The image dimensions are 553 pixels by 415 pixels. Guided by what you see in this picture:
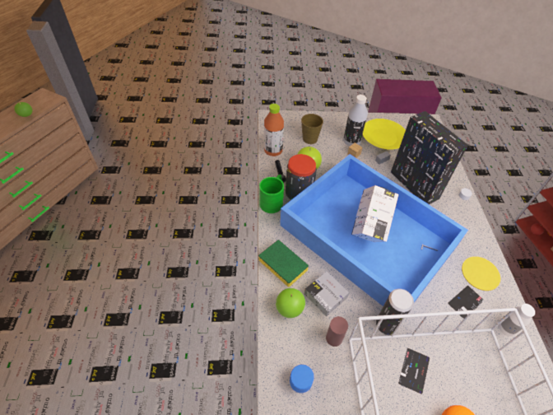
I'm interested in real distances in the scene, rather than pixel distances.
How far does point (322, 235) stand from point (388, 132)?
0.57 m

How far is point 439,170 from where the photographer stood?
3.407ft

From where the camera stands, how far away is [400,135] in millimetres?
1332

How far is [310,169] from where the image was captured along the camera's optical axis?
1.06 m

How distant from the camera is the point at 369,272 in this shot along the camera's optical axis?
91.1cm

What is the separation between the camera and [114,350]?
5.775ft

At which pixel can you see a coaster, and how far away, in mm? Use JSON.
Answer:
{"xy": [480, 273], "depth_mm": 995}

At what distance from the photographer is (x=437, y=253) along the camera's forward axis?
40.75 inches

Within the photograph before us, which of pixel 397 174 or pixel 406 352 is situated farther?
pixel 397 174

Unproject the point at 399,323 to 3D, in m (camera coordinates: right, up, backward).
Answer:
(0.268, -0.251, -0.829)

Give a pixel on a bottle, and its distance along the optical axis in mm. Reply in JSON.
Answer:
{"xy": [273, 132], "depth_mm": 1183}

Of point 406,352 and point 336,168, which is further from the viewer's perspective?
point 336,168

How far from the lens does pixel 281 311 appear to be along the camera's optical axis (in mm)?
884

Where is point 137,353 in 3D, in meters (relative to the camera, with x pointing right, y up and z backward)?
(-0.591, -0.629, -1.752)

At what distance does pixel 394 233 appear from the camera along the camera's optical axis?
1.07 m

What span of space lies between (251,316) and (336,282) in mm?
1009

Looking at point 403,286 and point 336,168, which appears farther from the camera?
point 336,168

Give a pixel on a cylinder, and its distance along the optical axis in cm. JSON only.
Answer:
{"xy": [336, 331], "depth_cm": 82.1}

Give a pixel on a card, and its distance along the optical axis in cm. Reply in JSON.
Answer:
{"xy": [466, 300], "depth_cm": 94.9}

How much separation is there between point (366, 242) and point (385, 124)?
0.52 metres

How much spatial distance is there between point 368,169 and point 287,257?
0.36 metres
